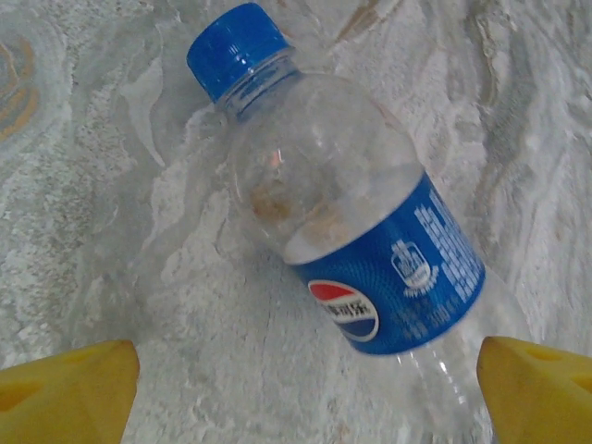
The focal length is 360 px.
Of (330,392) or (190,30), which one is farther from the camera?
(330,392)

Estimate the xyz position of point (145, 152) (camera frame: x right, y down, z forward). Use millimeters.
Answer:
(-54, -25, 126)

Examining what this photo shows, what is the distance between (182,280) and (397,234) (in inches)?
3.06

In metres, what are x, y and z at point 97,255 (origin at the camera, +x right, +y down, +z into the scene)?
(-0.067, 0.011, 0.119)

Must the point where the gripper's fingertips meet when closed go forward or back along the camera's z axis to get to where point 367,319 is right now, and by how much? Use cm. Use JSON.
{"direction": "forward", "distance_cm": 1.9}

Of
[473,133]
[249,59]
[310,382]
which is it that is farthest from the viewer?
[473,133]

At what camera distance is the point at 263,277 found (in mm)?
146

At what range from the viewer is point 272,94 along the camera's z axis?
0.350 ft

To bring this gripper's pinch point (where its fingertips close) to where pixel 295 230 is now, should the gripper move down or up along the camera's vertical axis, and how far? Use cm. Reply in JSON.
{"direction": "up", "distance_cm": 3.3}

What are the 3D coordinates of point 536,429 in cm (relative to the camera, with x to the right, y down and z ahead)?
(4.6, 4.1, 7.1)

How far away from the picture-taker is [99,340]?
0.119 meters

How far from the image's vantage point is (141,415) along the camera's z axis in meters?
0.125

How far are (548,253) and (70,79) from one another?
0.275 metres

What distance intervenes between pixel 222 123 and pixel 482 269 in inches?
4.17

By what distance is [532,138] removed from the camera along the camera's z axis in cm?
22.9

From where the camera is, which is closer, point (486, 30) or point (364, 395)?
point (364, 395)

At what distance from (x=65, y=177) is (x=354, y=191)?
0.091 metres

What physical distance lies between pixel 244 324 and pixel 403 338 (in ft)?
0.205

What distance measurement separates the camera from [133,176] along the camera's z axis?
0.124 meters

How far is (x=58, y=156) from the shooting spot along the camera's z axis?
4.49 inches

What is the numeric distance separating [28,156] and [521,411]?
147 millimetres

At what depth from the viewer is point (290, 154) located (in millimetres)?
108

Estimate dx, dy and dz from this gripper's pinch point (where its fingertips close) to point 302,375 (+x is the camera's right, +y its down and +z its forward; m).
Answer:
(0.000, 0.030, 0.061)

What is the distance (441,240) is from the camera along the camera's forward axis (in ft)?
0.354

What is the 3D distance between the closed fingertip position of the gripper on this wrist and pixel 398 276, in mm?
35

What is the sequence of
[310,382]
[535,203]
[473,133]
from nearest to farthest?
[310,382] → [473,133] → [535,203]

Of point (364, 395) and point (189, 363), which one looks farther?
point (364, 395)
